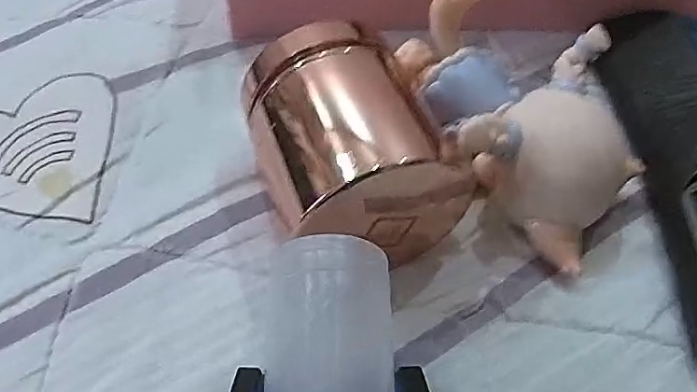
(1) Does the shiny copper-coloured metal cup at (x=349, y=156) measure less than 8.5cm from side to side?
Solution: yes
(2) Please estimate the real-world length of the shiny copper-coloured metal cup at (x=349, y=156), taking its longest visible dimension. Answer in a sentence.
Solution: The actual length of the shiny copper-coloured metal cup at (x=349, y=156) is close to 6.6cm.
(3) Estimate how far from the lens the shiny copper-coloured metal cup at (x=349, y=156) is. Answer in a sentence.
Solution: In this image, the depth of the shiny copper-coloured metal cup at (x=349, y=156) is roughly 12.1cm.
